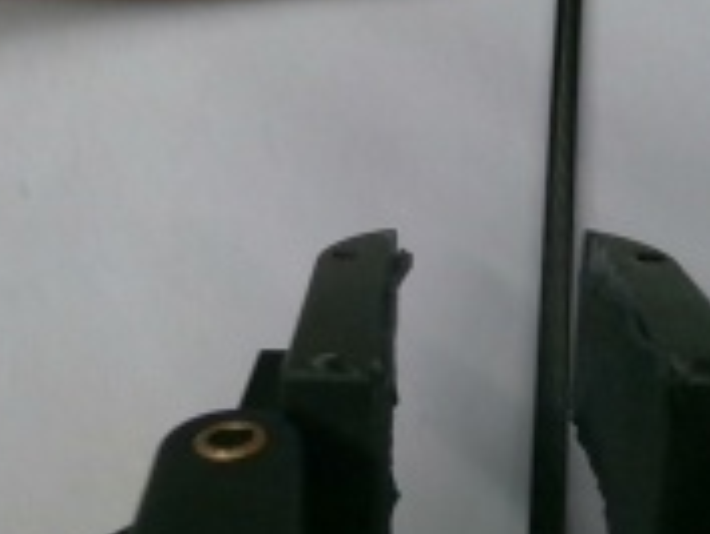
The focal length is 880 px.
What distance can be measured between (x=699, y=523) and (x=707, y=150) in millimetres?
85

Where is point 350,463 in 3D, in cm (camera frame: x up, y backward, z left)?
(-1.7, -7.5, 0.0)

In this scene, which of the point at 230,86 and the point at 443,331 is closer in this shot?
the point at 443,331

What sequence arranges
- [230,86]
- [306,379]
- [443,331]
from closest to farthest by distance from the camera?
[306,379]
[443,331]
[230,86]

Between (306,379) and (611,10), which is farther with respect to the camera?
(611,10)

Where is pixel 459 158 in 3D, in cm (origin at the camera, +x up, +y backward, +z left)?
(1.8, -14.7, -1.8)

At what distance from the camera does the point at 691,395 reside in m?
0.070

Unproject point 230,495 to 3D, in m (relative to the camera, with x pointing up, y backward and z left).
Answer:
(-0.017, -0.065, 0.009)

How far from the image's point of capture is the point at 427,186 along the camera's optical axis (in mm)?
146

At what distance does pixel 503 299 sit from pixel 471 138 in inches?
1.16

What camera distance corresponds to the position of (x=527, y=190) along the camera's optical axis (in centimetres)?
14.3

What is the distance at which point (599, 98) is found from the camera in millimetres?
147

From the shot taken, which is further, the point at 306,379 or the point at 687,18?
the point at 687,18

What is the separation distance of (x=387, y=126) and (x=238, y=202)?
2.9cm

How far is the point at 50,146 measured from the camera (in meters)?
0.159

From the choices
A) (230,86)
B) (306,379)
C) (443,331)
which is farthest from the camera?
(230,86)

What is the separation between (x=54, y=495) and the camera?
0.136 m

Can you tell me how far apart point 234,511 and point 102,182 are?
0.339 ft

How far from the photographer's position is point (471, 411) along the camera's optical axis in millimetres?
131

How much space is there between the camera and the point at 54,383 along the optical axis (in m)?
0.143

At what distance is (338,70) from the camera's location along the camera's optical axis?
6.15 inches

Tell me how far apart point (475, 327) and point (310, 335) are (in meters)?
0.060
